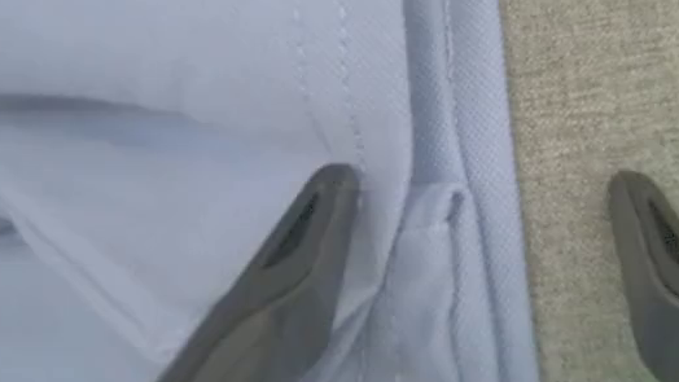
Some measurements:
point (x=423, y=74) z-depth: 10.7 centimetres.
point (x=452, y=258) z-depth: 10.3 centimetres.
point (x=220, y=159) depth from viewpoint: 12.9 centimetres.
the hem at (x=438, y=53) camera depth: 10.7 centimetres.
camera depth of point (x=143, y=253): 13.0 centimetres.
